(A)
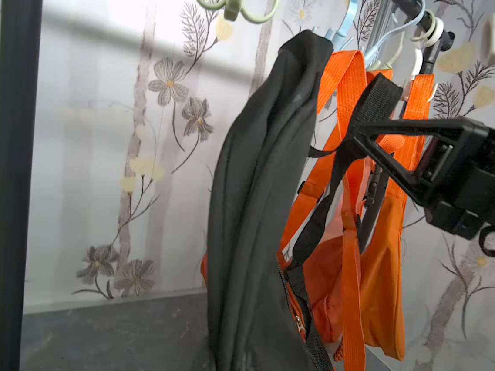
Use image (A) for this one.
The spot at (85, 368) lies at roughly 49.0cm from the camera.
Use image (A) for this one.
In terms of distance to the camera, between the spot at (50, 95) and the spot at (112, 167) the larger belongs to the spot at (112, 167).
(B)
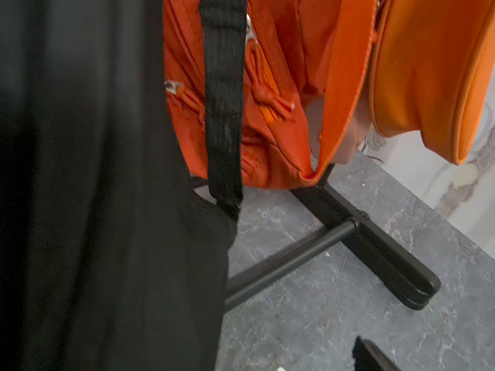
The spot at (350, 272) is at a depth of 37.1cm.
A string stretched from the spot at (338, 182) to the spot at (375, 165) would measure 12.2cm.
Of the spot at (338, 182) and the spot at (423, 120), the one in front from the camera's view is the spot at (423, 120).
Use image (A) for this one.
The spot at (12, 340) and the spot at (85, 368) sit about 33.0cm from each other.
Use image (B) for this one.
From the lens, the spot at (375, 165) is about 58.1cm away.
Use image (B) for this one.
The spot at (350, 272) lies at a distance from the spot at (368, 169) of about 25.5cm.
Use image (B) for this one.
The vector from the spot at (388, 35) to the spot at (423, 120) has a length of 6.2cm.
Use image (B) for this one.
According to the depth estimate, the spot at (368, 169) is 56.7cm from the camera.
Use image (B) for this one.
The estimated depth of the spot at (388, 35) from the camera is 20.3cm.
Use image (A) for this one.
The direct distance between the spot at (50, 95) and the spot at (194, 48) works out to 31.5cm.
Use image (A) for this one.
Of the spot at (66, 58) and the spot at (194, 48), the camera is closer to the spot at (66, 58).
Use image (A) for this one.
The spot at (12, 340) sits 22.8cm from the camera.
